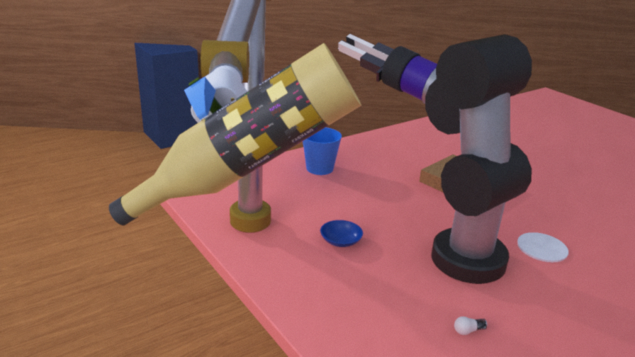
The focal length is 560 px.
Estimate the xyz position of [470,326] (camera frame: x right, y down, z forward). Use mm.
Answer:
(230, 223, 845)

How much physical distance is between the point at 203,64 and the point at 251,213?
345 millimetres

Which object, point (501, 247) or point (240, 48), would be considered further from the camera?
point (501, 247)

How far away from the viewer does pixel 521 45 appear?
88.0 centimetres

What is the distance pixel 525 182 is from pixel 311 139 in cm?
53.9

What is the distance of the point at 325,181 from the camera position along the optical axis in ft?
4.163

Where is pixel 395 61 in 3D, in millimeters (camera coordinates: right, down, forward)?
(142, -215, 1034)

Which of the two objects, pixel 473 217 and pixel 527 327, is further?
pixel 473 217

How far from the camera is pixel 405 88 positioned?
1.040m

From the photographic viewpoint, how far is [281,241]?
1.052m

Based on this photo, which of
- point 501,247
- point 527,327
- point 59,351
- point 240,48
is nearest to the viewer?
point 240,48

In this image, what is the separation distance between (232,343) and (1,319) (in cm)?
85.1

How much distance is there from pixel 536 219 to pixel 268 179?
0.578 m

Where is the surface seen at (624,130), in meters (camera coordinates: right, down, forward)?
(0.889, -0.138, 1.631)

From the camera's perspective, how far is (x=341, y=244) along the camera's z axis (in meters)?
1.021

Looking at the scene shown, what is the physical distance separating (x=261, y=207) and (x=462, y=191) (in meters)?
0.381

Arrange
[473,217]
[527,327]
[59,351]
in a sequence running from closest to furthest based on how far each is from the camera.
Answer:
[527,327], [473,217], [59,351]

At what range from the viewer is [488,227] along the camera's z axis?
0.944 meters

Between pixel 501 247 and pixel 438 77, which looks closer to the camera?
pixel 438 77

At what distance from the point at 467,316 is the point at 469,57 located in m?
0.404

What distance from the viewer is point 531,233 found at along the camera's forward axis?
111.3cm

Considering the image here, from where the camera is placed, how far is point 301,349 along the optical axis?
2.676 ft

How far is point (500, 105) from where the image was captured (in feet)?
2.861
